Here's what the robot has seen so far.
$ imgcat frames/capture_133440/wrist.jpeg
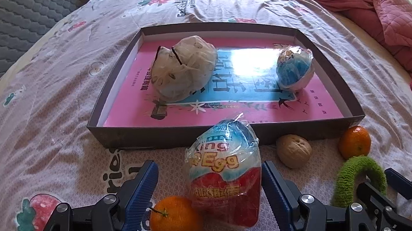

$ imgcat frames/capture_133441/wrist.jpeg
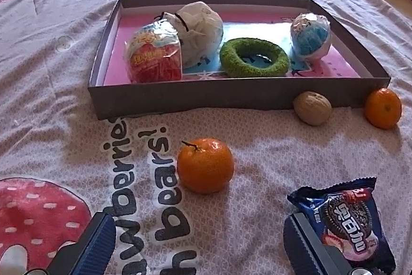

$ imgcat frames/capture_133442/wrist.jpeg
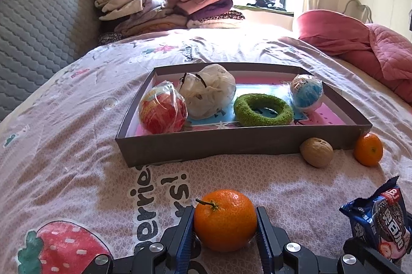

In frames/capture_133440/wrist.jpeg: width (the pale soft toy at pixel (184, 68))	8.3 centimeters.
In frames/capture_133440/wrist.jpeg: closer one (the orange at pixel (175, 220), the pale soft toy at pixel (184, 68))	The orange.
